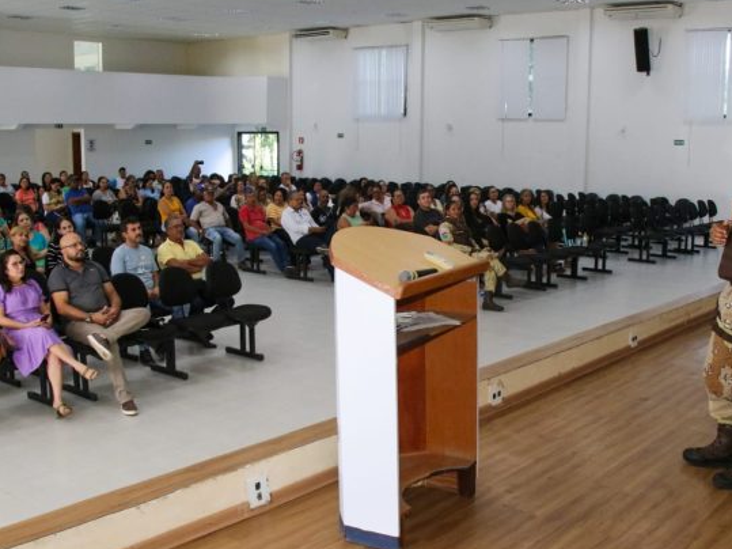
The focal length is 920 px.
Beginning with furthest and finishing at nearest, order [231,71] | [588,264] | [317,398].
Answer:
[231,71] > [588,264] > [317,398]

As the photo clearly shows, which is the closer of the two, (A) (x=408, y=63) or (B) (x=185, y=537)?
(B) (x=185, y=537)

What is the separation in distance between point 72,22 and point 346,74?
5700mm

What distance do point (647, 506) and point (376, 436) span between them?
148 cm

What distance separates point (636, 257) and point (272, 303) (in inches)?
239

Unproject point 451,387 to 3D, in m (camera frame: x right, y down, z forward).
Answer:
(0.41, 0.54, 4.39)

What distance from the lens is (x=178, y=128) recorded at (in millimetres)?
21699

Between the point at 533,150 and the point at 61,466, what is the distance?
45.7 feet

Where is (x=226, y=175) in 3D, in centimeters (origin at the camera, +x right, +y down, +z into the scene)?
(-343, -241, 2256)

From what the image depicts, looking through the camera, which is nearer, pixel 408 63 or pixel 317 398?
pixel 317 398

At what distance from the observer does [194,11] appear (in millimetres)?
16516

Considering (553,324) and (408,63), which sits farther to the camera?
(408,63)

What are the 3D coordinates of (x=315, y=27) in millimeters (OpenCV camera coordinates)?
(-1072, -5241, 19711)

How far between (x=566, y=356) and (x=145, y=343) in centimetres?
295

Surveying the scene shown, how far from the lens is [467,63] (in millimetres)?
18050

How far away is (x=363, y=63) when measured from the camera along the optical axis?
19.6 m

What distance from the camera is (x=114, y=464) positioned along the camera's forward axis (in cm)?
487

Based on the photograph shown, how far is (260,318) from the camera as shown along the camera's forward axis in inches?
279

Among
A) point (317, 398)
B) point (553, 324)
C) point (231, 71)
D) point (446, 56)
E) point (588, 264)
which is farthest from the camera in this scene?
point (231, 71)

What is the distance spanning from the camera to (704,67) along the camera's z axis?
50.7ft

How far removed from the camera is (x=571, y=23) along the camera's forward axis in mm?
16719

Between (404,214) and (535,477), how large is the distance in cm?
804

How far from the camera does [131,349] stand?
7.43m
